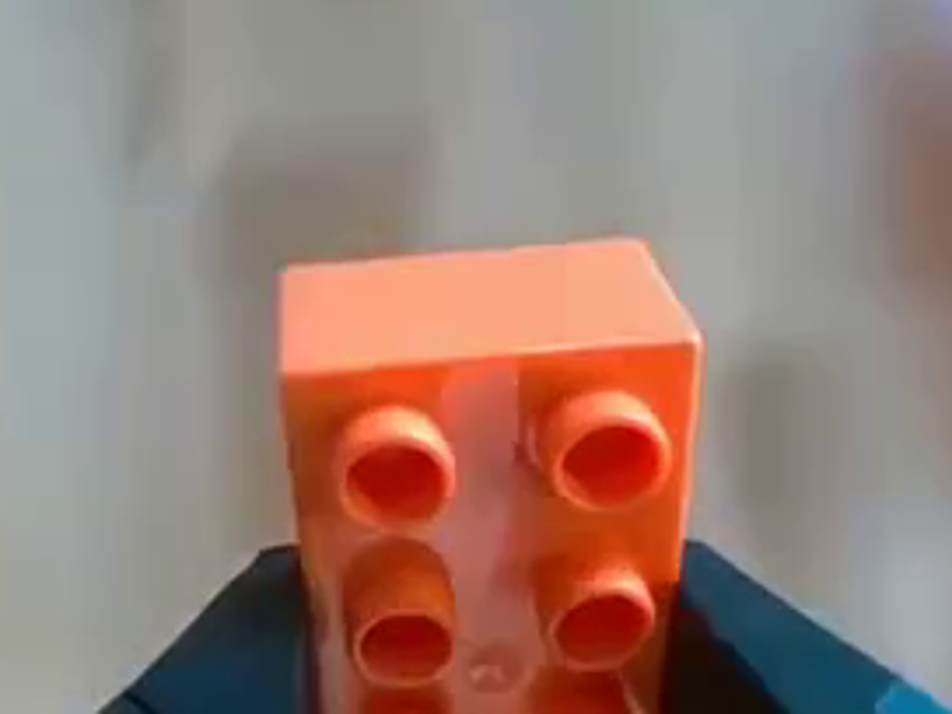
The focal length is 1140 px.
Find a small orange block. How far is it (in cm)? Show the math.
Location: (495, 365)
Opposite edges: (312, 596), (678, 567)
Size in pixels = √((678 − 312)² + (596 − 567)²) = 367 px
Actual size ≈ 2.9 cm
Depth = focal length × actual size ÷ size in pixels = 1140 × 2.9 ÷ 367 = 9.0 cm
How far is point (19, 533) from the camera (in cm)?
19.2
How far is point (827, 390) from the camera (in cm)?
21.5
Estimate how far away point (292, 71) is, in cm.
20.1
